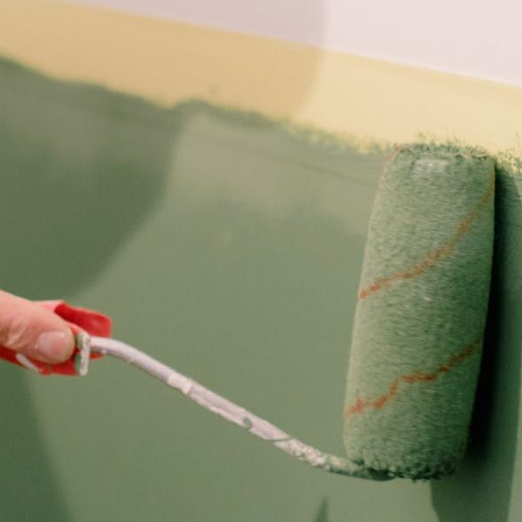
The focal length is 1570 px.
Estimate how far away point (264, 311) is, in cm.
56.7
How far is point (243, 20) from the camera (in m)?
0.567
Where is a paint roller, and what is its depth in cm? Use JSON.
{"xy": [385, 334], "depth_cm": 49.1}
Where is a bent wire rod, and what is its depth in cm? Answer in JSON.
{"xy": [223, 407], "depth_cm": 51.4}
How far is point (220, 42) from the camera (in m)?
0.573
